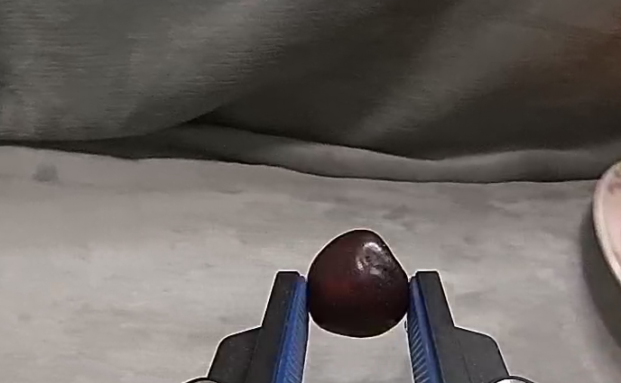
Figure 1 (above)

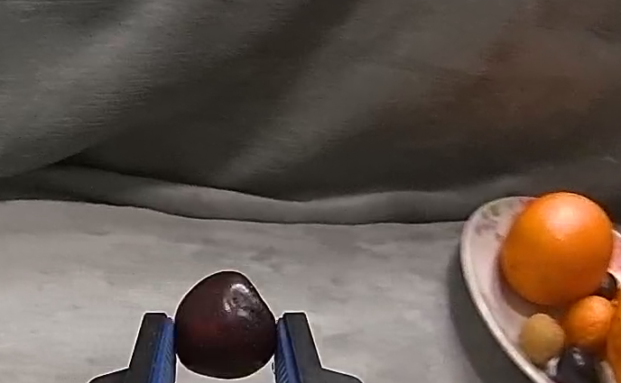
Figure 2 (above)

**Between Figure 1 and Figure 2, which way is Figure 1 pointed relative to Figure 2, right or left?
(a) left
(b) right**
a

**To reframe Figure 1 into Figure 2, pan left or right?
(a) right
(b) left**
a

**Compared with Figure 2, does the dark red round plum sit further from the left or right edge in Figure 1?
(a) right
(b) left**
b

